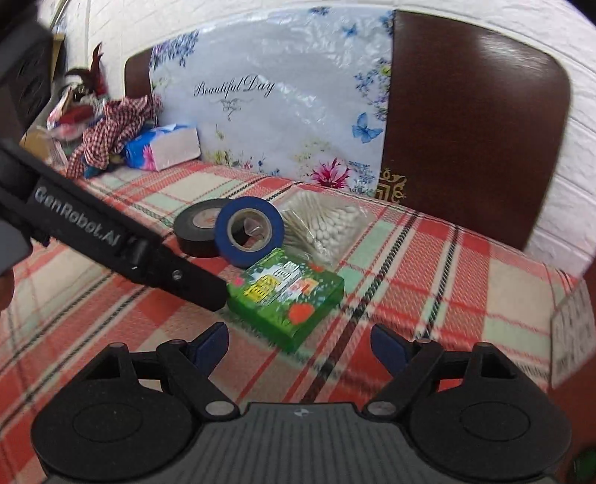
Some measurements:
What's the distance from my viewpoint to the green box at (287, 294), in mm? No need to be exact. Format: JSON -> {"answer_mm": 178}
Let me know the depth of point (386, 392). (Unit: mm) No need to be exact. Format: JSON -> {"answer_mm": 63}
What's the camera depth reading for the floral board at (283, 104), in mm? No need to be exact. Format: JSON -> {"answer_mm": 331}
